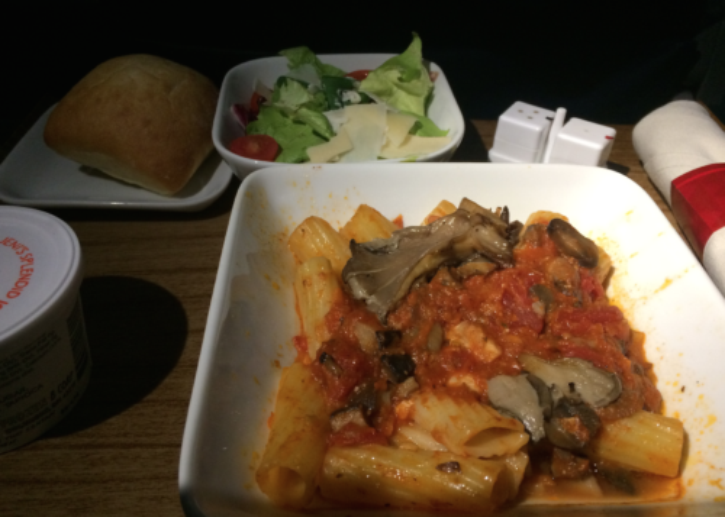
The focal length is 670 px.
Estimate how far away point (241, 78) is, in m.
0.325
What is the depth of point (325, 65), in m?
0.330
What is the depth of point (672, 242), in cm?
21.4
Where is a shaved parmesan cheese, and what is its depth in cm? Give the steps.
Position in the image: (415, 146)
Edges: (380, 152), (450, 139)
Size in pixels = sqrt((450 - 380)**2 + (152 - 139)**2) = 71 px
Real size ~ 3.1 cm
Distance = focal length * real size / size in pixels = 670 * 3.1 / 71 = 29.3 cm
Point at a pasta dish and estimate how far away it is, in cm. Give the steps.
Position in the image: (463, 370)
Edges: (295, 343), (680, 422)
Size in pixels = sqrt((680 - 295)**2 + (422 - 343)**2) = 393 px
Real size ~ 11.5 cm
Distance = focal length * real size / size in pixels = 670 * 11.5 / 393 = 19.6 cm
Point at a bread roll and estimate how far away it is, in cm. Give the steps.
Position in the image: (138, 122)
Edges: (48, 120), (212, 120)
Size in pixels = 212 - 48 = 164 px
Real size ~ 6.9 cm
Distance = focal length * real size / size in pixels = 670 * 6.9 / 164 = 28.2 cm
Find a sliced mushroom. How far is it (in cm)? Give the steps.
Position in the image: (421, 255)
Edges: (345, 283), (506, 225)
Size in pixels = sqrt((506 - 345)**2 + (283 - 225)**2) = 171 px
Real size ~ 5.5 cm
Distance = focal length * real size / size in pixels = 670 * 5.5 / 171 = 21.5 cm
